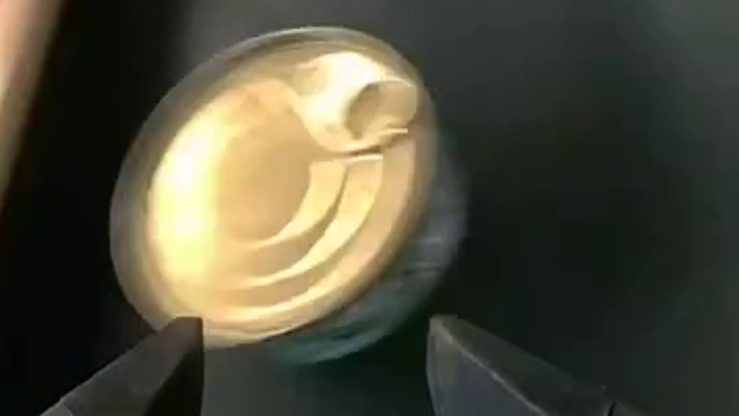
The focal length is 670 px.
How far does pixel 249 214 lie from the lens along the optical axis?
153mm

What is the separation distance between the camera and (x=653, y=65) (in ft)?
0.590

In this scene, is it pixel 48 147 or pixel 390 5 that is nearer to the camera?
pixel 390 5

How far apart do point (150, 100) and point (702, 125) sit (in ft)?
0.598

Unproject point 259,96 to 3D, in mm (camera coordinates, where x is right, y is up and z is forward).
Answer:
(-28, 28, 166)

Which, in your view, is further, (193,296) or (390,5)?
(390,5)

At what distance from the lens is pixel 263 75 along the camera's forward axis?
6.67 inches

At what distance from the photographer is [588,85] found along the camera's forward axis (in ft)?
0.605

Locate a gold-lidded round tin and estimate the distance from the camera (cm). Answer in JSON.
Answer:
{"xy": [280, 185], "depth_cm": 15.3}

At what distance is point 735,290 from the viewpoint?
15.3 cm

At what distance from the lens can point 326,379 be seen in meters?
0.179

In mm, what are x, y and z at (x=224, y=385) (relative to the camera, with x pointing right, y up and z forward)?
(-42, -52, 190)

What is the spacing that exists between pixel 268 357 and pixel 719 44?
138mm

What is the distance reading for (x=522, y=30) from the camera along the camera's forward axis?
198mm

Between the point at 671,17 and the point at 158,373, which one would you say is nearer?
the point at 158,373

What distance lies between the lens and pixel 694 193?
0.164 metres

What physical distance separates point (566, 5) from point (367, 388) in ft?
0.386
